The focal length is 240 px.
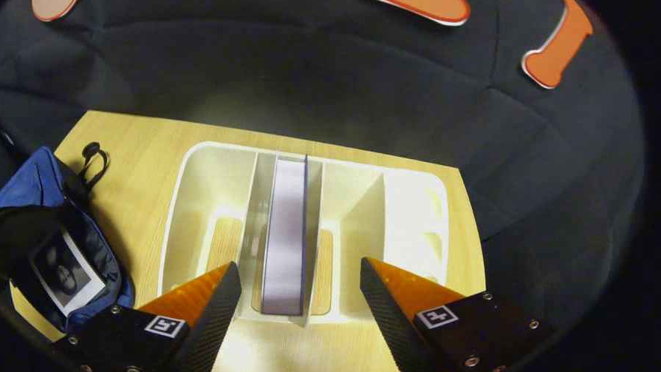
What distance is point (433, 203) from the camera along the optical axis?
0.293 meters

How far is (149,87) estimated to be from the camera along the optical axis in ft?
1.029

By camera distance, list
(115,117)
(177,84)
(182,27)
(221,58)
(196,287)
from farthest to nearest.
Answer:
(115,117), (177,84), (221,58), (182,27), (196,287)

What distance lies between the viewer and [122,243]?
0.282m

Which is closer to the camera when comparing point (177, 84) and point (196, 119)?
point (177, 84)

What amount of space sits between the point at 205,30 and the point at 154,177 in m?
0.328

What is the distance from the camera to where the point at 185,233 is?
0.845 feet

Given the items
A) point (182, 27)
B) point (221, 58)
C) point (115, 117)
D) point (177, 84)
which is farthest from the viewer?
point (115, 117)

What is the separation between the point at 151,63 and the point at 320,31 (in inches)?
11.21

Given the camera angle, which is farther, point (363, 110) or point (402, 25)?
point (363, 110)

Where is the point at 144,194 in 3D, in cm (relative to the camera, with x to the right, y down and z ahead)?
(-34.6, 2.9, 34.3)

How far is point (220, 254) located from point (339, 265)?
19.7 centimetres

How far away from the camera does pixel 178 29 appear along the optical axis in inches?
7.88

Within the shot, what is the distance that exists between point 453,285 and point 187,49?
702mm

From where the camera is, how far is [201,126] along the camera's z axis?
0.470 metres

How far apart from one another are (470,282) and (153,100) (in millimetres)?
851

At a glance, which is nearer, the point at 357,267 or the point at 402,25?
the point at 402,25

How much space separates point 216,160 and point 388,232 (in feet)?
0.731

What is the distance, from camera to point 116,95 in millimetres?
317

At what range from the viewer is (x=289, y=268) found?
0.485 feet

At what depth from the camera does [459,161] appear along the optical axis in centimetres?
56.3

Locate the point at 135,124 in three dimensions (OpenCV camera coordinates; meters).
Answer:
(-0.468, -0.161, 0.408)

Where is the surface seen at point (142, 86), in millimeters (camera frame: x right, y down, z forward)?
(-356, -214, 305)
